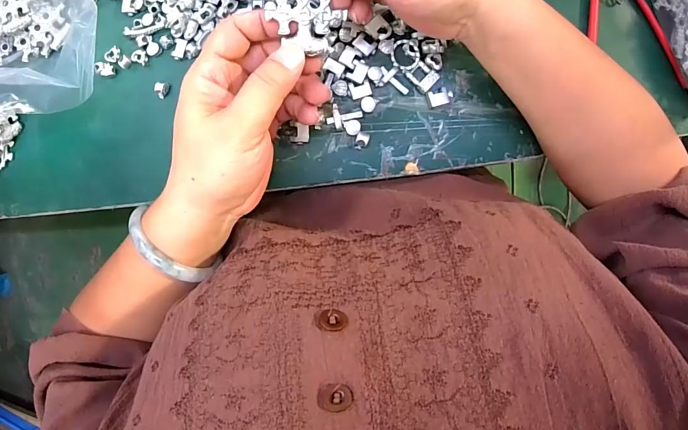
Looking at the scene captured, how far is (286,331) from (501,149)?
197mm

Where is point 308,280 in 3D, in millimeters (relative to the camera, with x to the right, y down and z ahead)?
(-17, 33, 196)

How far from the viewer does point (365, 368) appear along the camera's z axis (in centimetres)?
16.2

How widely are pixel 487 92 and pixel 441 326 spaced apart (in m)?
0.173

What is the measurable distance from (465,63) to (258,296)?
20.6 centimetres

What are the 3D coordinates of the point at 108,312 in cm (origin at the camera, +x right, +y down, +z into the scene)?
(-15.7, 7.1, 23.1)

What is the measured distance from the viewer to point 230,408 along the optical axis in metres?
0.151

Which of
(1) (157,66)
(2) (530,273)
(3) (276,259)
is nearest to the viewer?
(2) (530,273)

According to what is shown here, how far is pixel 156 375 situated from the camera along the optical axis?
0.171 metres

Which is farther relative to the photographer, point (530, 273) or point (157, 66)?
point (157, 66)

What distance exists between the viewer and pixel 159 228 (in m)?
0.208

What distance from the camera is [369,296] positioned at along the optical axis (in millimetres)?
185

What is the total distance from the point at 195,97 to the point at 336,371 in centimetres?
15.0

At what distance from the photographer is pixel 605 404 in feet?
0.424

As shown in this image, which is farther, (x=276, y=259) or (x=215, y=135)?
(x=276, y=259)

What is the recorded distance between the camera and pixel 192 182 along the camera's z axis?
0.621ft

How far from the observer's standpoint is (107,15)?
24.8cm

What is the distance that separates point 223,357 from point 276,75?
0.138 m

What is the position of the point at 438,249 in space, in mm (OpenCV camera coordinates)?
(49, 18, 199)

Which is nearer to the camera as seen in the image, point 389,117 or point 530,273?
point 530,273

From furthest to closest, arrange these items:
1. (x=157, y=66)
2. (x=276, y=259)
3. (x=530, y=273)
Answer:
(x=157, y=66)
(x=276, y=259)
(x=530, y=273)

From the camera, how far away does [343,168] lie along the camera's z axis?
27.4 cm

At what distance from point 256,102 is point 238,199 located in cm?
5.3
